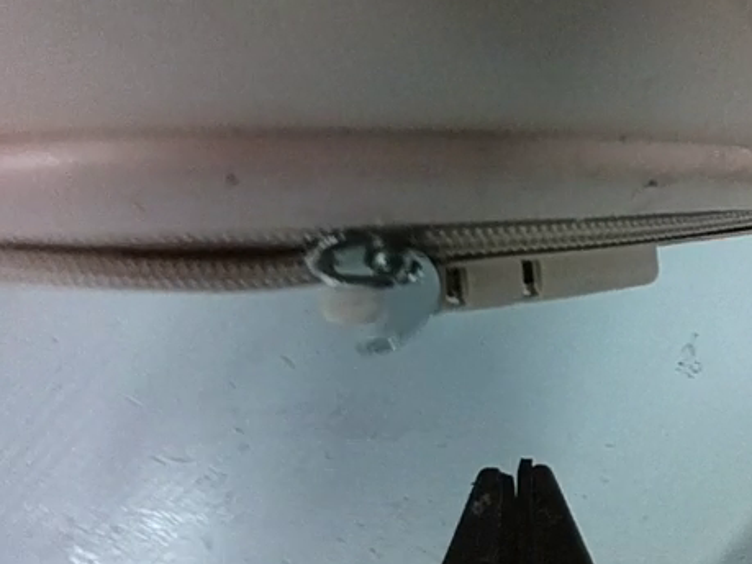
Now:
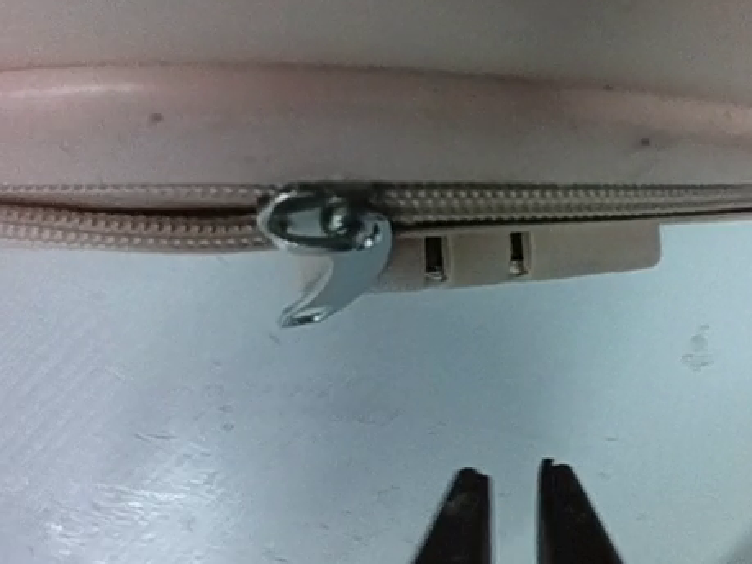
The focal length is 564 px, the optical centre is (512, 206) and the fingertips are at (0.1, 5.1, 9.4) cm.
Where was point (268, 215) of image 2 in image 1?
[317, 257]
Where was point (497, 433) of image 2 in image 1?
[501, 444]
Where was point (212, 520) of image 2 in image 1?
[231, 539]
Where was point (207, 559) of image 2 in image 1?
out of view
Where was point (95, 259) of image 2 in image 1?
[125, 294]
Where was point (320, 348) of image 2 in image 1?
[331, 368]
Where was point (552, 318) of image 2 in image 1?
[549, 333]
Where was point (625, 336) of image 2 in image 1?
[619, 348]
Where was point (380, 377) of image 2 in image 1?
[389, 395]
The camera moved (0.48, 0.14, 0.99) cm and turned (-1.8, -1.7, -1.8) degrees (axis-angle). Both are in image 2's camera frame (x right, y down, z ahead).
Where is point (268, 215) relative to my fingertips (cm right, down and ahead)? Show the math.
Match in image 1: (317, 257)
Lens distortion: too large to triangulate
Depth ≈ 9.1 cm
Right of the camera ≈ -4.2 cm
Down from the camera ≈ 0.2 cm
From the fingertips = (right, down, depth) - fingertips = (-4.2, 0.2, 9.1) - (0.1, 5.1, 9.4) = (-4.3, -4.9, -0.3) cm
If I closed now, would that point be between the fingertips? no
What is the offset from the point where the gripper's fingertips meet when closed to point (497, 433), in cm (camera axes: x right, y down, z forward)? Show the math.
Match in image 1: (501, 444)
Lens distortion: large, but it mostly cancels out here
Without the rotation = (501, 444) rotated by (1.8, 1.7, 1.8) degrees = (511, 423)
Shift in x = 511 - 497 = 14 px
Pixels from centre = 511 - 512 = -1 px
Depth = (focal length * move right - pixels from centre * move ahead) / shift = (564 * 0.48 - (-1) * 0.99) / 14 = (270.72 - (-0.99)) / 14 = 271.71 / 14 = 19.4 cm
Right of the camera ≈ -0.6 cm
Down from the camera ≈ 8.2 cm
From the fingertips = (right, down, depth) - fingertips = (-0.6, 8.2, 19.4) - (0.1, 5.1, 9.4) = (-0.7, 3.1, 10.0) cm
If I closed now, would that point be between the fingertips? no
